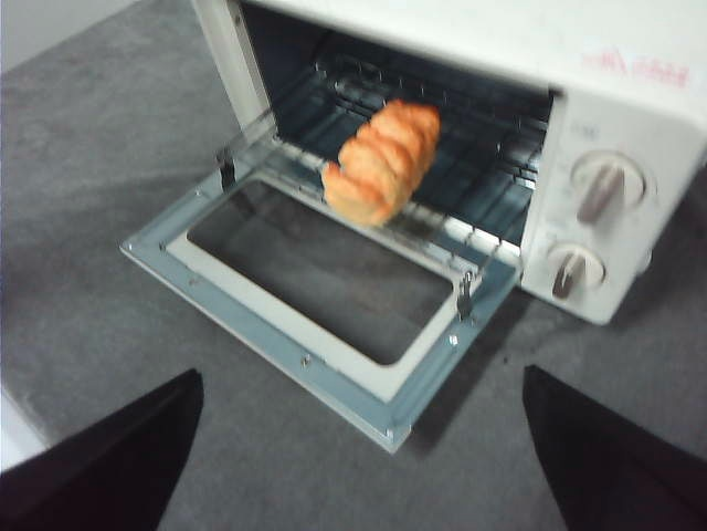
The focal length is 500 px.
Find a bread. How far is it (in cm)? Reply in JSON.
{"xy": [382, 162], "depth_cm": 33.9}
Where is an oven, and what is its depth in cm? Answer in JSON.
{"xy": [619, 112], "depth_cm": 23.2}
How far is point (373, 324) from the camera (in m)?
0.40
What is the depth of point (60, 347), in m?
0.42
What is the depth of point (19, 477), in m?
0.07
